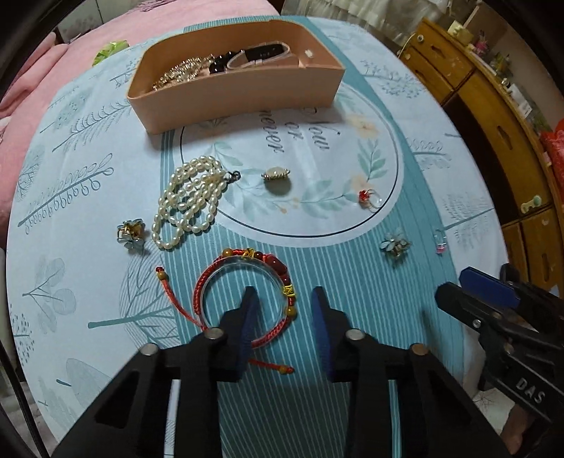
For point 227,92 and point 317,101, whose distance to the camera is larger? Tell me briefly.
Comparing how far point 227,92 and point 317,101 are from the camera, the farther is point 317,101.

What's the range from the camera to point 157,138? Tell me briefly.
Looking through the camera, point 157,138 is about 0.150 m away.

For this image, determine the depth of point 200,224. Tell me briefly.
From the viewpoint of this photo, point 200,224 is 0.135 m away.

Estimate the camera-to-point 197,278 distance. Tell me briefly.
Along the camera's viewing axis, point 197,278 is 0.129 m out.

